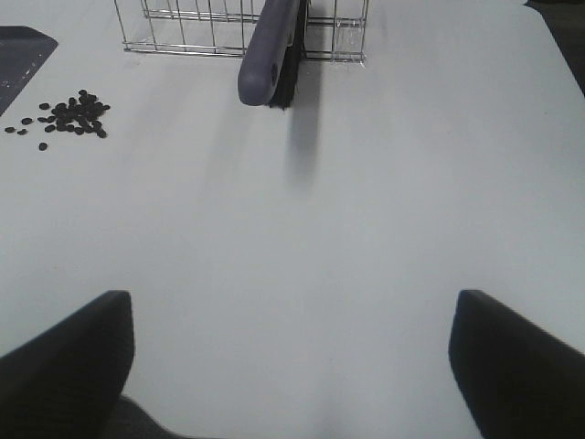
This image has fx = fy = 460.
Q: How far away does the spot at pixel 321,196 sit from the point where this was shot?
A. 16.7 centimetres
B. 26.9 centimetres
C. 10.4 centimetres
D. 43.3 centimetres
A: D
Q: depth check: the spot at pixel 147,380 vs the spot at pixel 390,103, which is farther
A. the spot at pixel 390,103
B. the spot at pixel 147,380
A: A
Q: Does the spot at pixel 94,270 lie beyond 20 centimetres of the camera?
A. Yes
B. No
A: A
